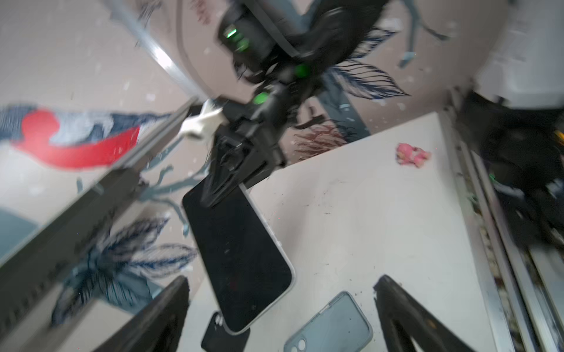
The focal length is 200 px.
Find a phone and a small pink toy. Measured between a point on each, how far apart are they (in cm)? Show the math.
Phone: pixel (251, 274), depth ≈ 17.6 cm
Small pink toy: pixel (410, 154), depth ≈ 45.6 cm
Difference in the image plane ≈ 34.6 cm
Depth difference = 45.6 − 17.6 = 28.0 cm
Total distance = √(difference in the image plane² + depth difference²) = √(34.6² + 28.0²) = 44.5 cm
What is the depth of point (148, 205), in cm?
63.8
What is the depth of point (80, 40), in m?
0.60
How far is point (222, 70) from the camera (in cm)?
68.5
